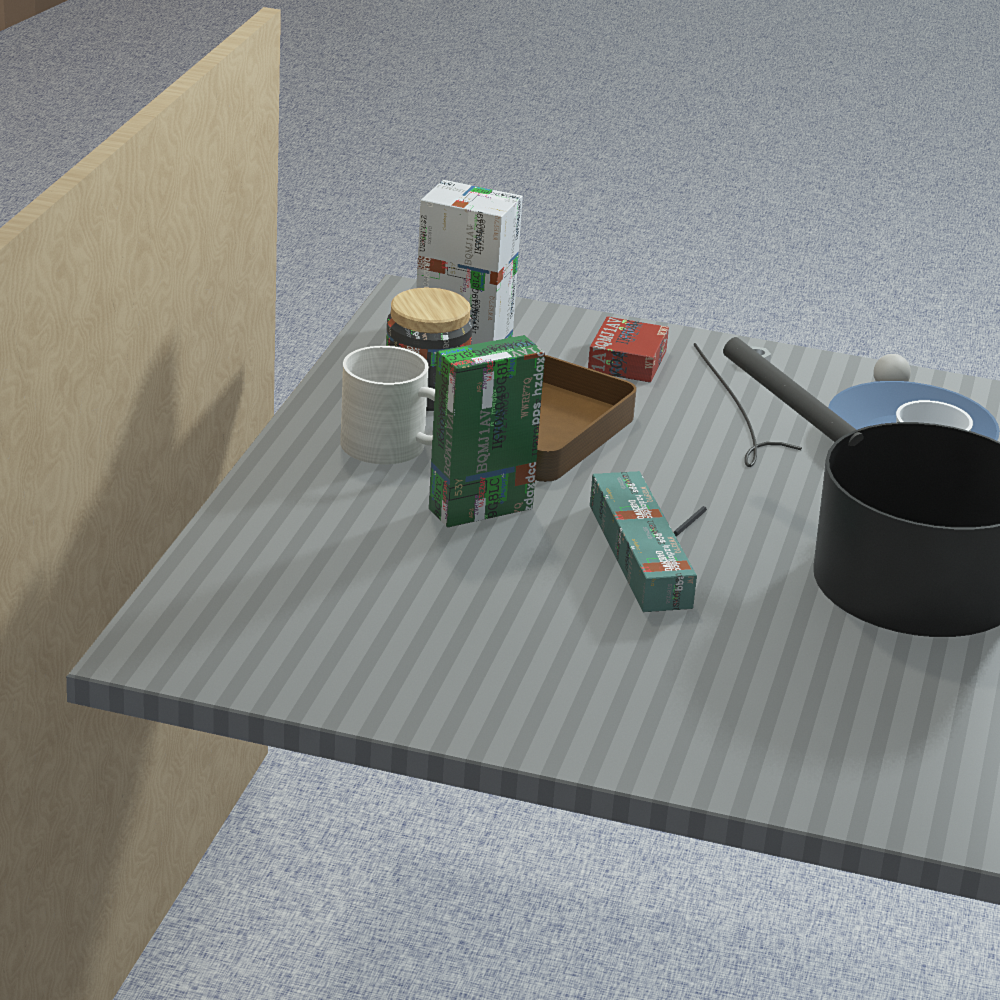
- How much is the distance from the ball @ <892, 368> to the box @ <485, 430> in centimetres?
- ~54 cm.
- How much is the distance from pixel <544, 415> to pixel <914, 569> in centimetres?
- ~50 cm.
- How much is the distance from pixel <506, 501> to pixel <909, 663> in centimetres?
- ~42 cm.
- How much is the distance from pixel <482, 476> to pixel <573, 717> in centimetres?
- ~33 cm.
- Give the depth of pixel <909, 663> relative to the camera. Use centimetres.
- ~215 cm.
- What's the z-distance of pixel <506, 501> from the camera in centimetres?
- ~232 cm.
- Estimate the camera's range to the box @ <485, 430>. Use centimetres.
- ~227 cm.
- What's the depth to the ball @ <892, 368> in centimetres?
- ~259 cm.
